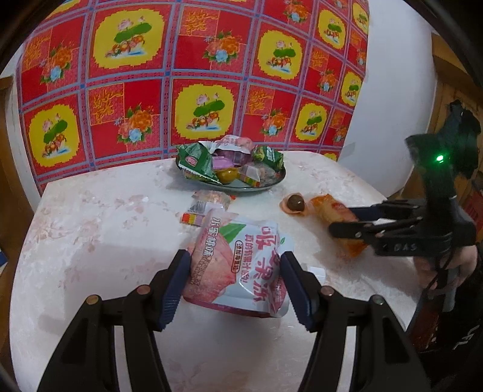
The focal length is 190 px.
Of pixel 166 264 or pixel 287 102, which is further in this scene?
pixel 287 102

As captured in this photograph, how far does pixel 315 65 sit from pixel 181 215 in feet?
1.46

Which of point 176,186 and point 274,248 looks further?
point 176,186

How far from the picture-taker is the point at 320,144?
0.50m

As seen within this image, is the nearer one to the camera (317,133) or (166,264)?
(166,264)

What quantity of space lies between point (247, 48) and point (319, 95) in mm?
231

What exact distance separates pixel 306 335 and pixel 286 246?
3.01 inches

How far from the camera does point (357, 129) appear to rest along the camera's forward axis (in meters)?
0.54

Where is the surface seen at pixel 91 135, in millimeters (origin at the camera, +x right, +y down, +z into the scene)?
(-244, -119, 230)

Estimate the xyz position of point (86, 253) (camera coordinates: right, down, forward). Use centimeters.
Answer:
(-14.4, 4.7, 13.4)

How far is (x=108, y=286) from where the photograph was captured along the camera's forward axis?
11.7 centimetres

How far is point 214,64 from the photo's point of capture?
25.3 cm

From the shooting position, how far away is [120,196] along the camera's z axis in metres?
0.21

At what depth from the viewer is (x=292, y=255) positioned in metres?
0.11

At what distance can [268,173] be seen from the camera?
0.850ft

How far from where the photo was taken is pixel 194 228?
0.610ft

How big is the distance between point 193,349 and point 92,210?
0.626 ft
